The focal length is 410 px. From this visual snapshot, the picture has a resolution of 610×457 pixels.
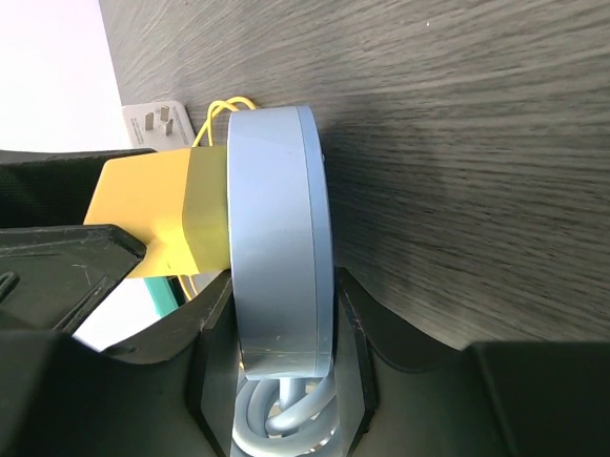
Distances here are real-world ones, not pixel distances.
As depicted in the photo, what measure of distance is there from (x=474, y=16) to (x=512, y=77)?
1.8 centimetres

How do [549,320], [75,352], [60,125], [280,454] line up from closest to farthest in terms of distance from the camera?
[75,352] → [549,320] → [280,454] → [60,125]

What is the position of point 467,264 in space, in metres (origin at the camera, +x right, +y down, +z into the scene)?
(0.047, 0.010, 0.119)

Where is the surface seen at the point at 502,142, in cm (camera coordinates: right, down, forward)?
(4.8, -2.1, 10.0)

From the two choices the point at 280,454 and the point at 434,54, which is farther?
the point at 280,454

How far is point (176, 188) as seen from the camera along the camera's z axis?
0.416ft

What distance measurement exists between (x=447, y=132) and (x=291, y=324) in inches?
2.70

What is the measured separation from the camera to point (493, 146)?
4.04 inches

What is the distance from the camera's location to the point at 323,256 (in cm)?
11.1

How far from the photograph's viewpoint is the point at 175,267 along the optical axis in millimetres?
130

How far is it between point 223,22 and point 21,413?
0.803 ft

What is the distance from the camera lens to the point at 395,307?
0.154 metres

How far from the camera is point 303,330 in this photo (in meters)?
0.117

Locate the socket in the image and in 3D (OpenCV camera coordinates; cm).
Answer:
[279, 244], at (-0.7, 0.4, 11.1)

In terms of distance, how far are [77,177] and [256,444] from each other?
0.396ft

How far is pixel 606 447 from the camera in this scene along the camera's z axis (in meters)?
0.030

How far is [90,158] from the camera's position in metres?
0.152

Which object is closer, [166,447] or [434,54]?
[166,447]

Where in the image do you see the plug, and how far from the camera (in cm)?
(158, 126), 33.2 cm
